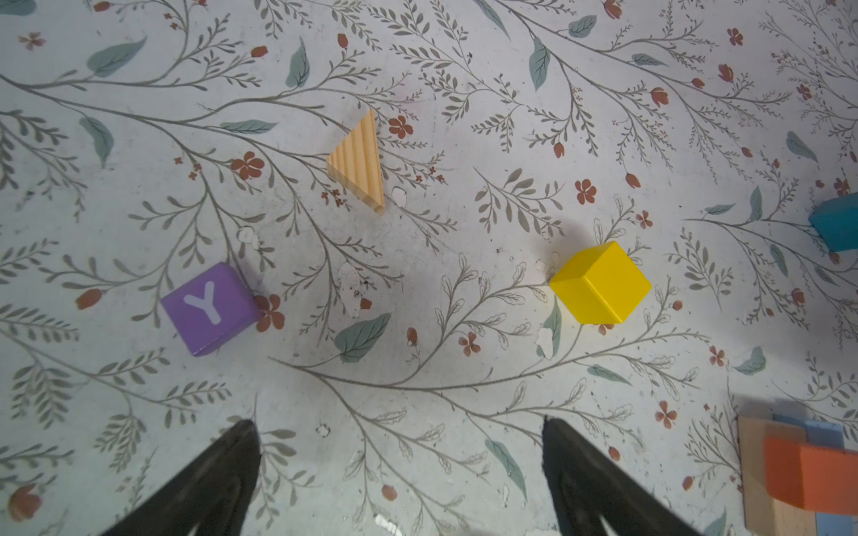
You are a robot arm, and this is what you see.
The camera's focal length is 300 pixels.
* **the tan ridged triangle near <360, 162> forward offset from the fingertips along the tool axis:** 10.7 centimetres
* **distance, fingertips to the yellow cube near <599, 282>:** 12.7 centimetres
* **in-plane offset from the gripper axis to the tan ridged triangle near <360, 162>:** 2.2 centimetres to the left, 6.1 centimetres up
